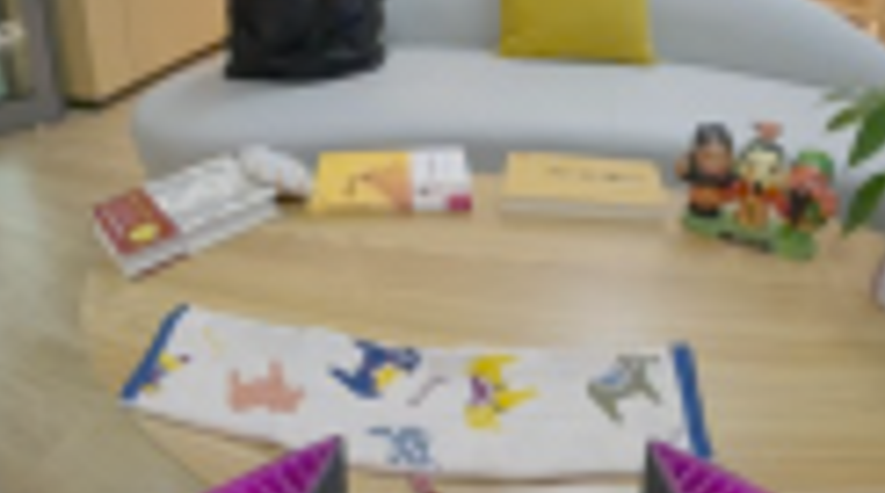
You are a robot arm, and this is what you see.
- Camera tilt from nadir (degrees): 58
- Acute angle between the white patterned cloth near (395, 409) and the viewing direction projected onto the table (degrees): 82
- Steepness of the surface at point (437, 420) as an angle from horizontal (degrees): 1
